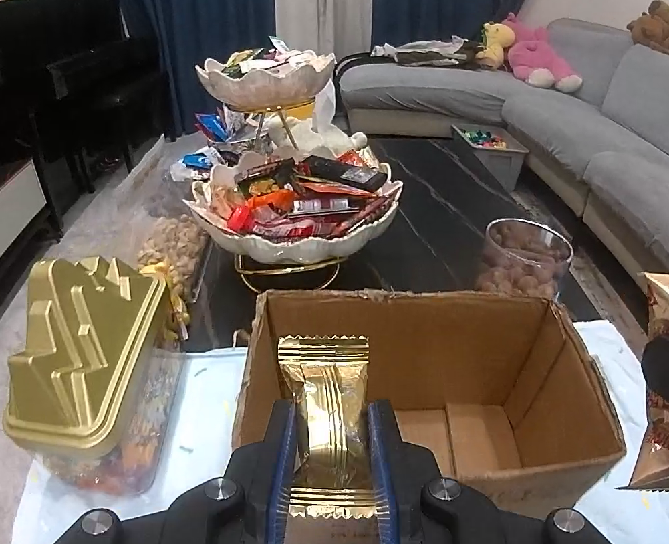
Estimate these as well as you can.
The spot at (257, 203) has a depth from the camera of 499 mm.
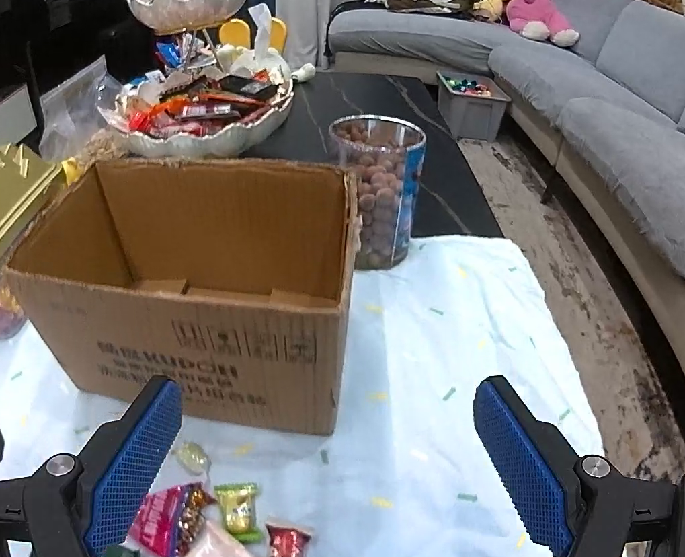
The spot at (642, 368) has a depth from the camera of 820 mm.
